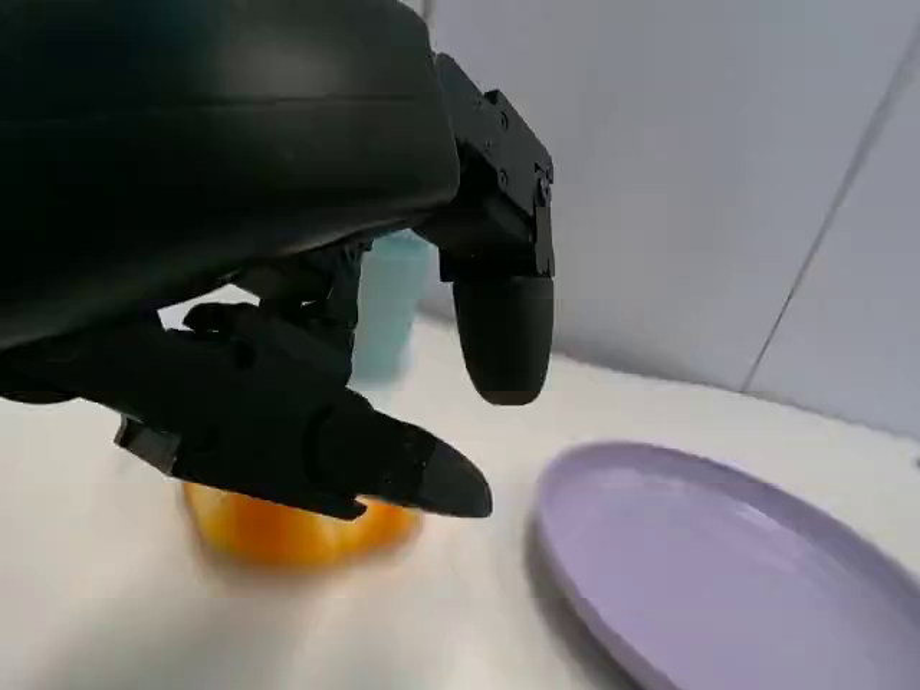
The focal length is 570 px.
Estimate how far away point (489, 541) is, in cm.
24.9
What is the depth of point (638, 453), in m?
0.333
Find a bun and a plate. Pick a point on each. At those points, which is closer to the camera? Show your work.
Bun: at (295, 531), depth ≈ 21.3 cm
Plate: at (719, 577), depth ≈ 26.9 cm
Depths: 21.3 < 26.9
Closer to the camera: bun
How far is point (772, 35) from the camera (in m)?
0.445
